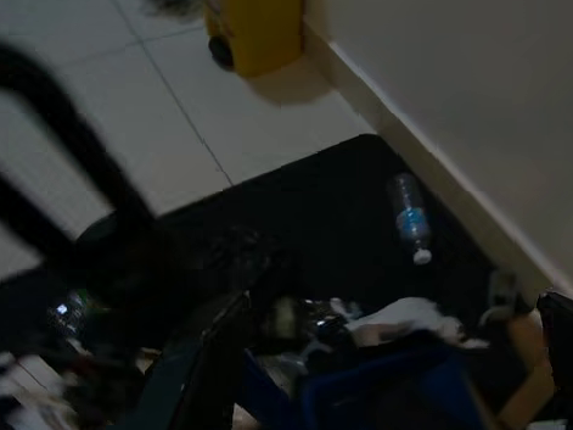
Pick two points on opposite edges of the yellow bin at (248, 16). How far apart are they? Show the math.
True size: about 22.4 cm
Opposite edges: (205, 16), (301, 18)
Size in pixels = sqrt((301 - 205)^2 + (18 - 16)^2) = 96 px
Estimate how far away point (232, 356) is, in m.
0.097
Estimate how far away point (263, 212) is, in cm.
93.1
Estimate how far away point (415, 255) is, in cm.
86.8
